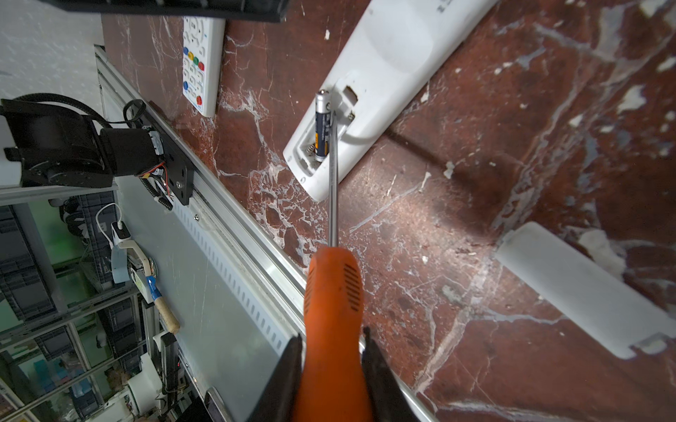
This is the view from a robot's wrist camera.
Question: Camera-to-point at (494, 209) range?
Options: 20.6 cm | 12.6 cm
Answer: 12.6 cm

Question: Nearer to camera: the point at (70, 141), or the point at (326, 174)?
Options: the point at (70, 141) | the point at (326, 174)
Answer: the point at (326, 174)

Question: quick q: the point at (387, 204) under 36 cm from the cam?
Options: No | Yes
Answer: Yes

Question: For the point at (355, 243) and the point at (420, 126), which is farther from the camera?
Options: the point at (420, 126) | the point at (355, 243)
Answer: the point at (355, 243)

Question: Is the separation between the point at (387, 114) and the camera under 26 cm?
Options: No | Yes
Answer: Yes

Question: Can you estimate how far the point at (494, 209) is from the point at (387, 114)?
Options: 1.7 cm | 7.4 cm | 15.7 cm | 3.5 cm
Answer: 7.4 cm

